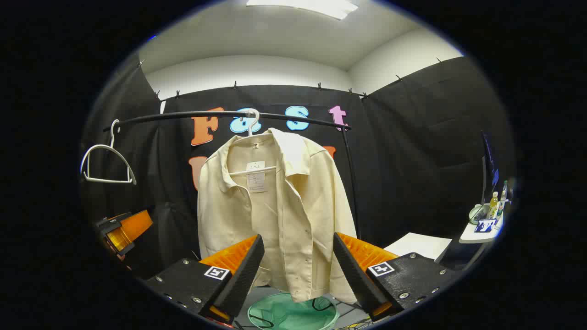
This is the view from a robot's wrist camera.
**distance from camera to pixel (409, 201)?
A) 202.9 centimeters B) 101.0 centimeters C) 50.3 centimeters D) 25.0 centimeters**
B) 101.0 centimeters

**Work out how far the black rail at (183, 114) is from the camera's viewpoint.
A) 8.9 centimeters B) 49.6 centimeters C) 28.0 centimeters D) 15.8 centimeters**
C) 28.0 centimeters

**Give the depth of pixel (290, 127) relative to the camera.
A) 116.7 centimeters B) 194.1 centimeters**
A) 116.7 centimeters

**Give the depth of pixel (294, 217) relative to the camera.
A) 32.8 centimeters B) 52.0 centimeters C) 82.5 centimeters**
A) 32.8 centimeters

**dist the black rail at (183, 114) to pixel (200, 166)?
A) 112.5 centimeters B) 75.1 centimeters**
B) 75.1 centimeters

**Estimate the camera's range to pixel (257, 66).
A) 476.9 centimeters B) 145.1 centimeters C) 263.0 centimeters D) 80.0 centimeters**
B) 145.1 centimeters

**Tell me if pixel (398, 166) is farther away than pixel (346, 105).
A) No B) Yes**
A) No

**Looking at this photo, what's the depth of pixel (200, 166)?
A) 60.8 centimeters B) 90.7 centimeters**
B) 90.7 centimeters

